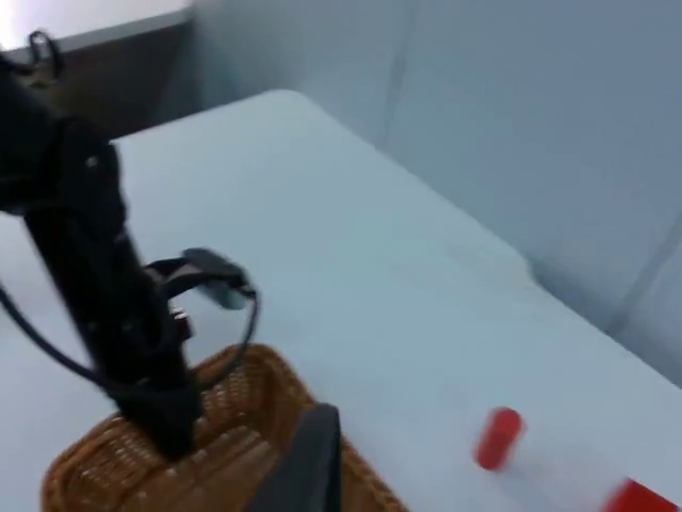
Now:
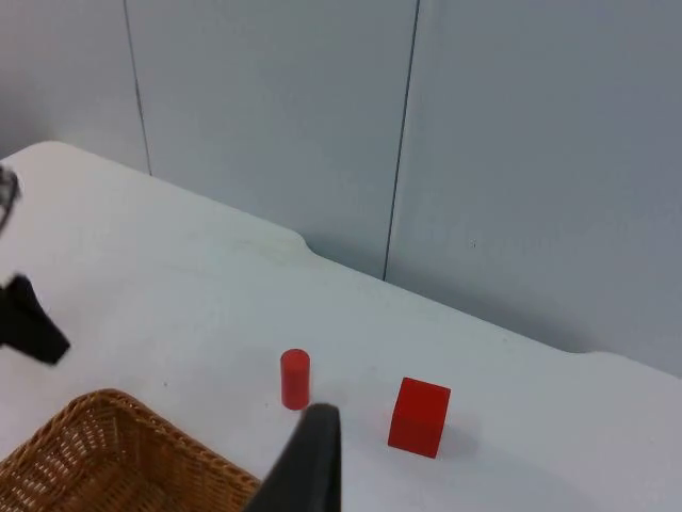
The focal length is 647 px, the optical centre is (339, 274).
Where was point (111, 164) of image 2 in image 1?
[338, 133]
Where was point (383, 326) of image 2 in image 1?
[608, 399]
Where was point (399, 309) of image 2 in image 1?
[629, 383]
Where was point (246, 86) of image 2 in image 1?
[518, 89]
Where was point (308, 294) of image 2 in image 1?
[525, 335]
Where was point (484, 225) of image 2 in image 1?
out of view
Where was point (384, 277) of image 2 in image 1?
[614, 334]
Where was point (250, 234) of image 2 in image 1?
[470, 245]
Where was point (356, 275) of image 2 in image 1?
[583, 326]
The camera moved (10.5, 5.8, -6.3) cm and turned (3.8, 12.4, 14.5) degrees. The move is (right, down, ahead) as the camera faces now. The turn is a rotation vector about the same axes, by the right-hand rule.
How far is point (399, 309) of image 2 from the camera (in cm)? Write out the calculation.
In image 1: (629, 383)
Lens distortion: small
With the camera's turn undone = (629, 383) rotated by (-3.8, -12.4, -14.5) degrees = (498, 363)
Shift in x = 498 - 399 = 99 px
Pixels from centre = 498 - 339 = 159 px
Depth = (focal length × move right - pixels from centre × move ahead) / shift = (647 × 10.5 - 159 × (-6.3)) / 99 = (6793.5 - (-1001.7)) / 99 = 7795.2 / 99 = 78.7 cm
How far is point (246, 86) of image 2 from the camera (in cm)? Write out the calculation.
In image 1: (518, 89)
Lens distortion: small
With the camera's turn undone = (518, 89) rotated by (-3.8, -12.4, -14.5) degrees = (329, 119)
Shift in x = 329 - 246 = 83 px
Pixels from centre = 329 - 339 = -10 px
Depth = (focal length × move right - pixels from centre × move ahead) / shift = (647 × 10.5 - (-10) × (-6.3)) / 83 = (6793.5 - 63) / 83 = 6730.5 / 83 = 81.1 cm
